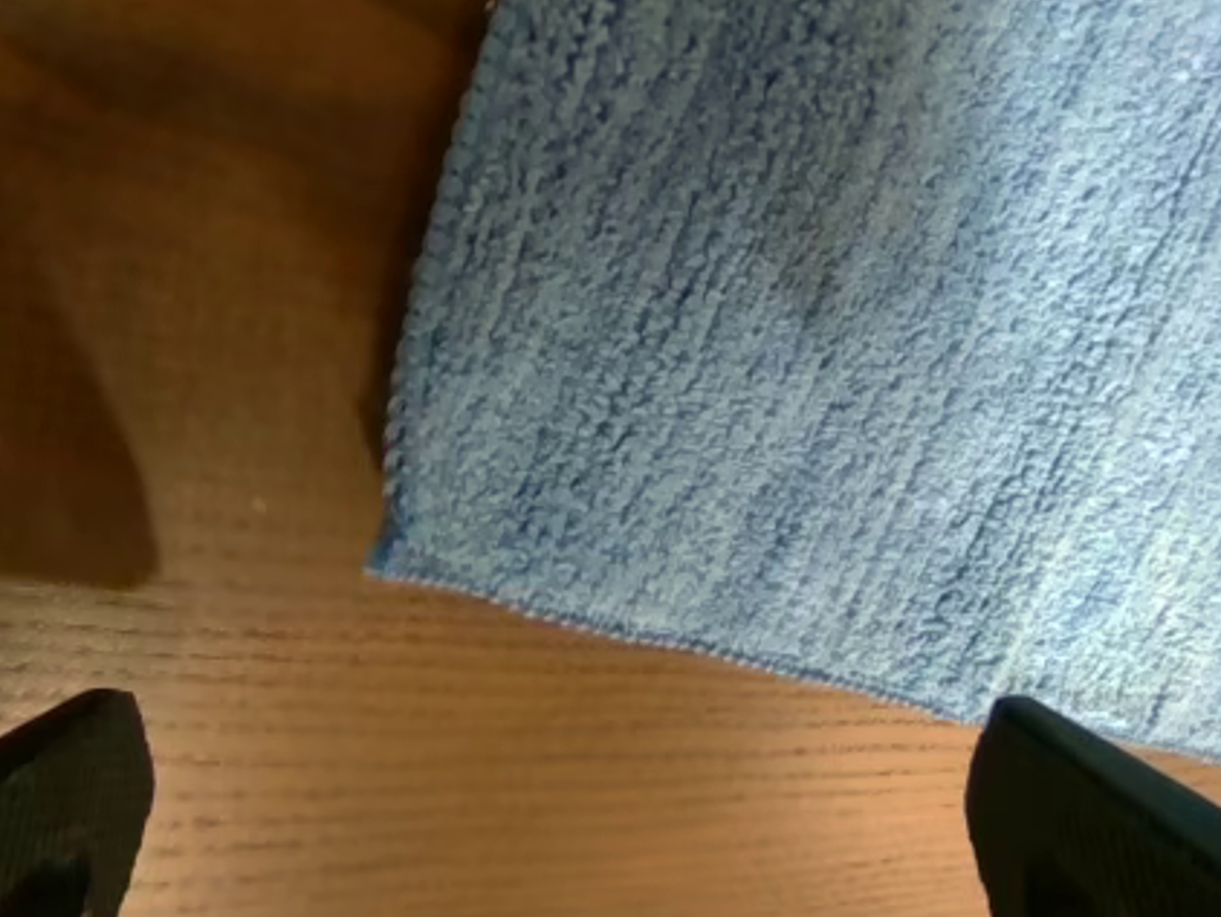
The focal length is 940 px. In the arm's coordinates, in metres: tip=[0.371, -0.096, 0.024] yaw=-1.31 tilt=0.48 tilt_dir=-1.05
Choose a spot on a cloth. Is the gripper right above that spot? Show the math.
Cloth: pixel (933, 363)
Going straight down, the gripper lands at: (429, 585)
Gap right in the image ≈ 0.086 m
Gap up in the image ≈ 0.020 m
Image right, in the arm's axes = (cos(yaw), sin(yaw)) = (cos(-1.31), sin(-1.31)) = (0.258, -0.966)
Image up, in the arm's axes = (-sin(yaw), cos(yaw)) = (0.966, 0.258)
Move = gap right × image right + gap up × image up = 0.086 × (0.258, -0.966) + 0.020 × (0.966, 0.258) = (0.042, -0.078) m
New position = tip + move = (0.371, -0.096) + (0.042, -0.078) = (0.413, -0.174) m
Length of the move = √(0.042² + (-0.078)²) = 0.089 m
Lined up (within 0.02 m)? 0.089 ≥ 0.02, so no
